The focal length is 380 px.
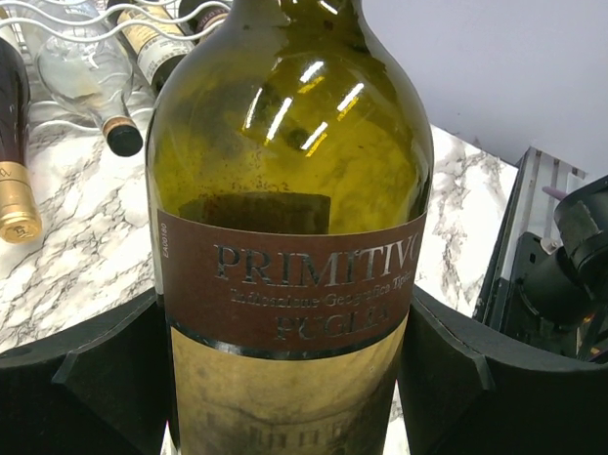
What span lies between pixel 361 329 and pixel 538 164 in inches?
24.12

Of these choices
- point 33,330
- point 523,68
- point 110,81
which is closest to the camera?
point 33,330

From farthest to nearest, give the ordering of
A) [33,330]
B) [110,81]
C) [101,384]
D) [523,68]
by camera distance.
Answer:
[523,68]
[110,81]
[33,330]
[101,384]

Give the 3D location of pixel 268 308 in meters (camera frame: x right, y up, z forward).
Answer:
(-0.007, -0.016, 0.078)

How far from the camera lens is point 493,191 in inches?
20.32

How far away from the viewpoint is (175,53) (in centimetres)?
40.9

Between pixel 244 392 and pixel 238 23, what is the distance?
81 millimetres

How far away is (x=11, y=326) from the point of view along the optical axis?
272 millimetres

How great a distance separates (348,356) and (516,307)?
14.20 inches

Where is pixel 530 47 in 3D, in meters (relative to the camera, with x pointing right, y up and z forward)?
(0.311, 0.248, 0.525)

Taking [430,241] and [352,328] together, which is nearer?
[352,328]

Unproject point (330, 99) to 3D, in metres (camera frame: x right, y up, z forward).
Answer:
(0.005, 0.026, 0.078)

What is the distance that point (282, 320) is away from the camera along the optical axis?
0.078m

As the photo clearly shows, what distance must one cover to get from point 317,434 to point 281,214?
52 mm

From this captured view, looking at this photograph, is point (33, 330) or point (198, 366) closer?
point (198, 366)

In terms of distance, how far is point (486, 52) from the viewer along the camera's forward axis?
1.810 ft

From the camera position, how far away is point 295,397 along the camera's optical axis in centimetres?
8.3

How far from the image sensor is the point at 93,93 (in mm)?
393

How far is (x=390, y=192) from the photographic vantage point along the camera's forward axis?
8.2 cm

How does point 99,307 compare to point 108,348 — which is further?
point 99,307

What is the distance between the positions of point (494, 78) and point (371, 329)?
0.602 meters

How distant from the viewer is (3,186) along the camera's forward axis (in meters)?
0.291

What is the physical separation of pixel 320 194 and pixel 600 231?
315 millimetres
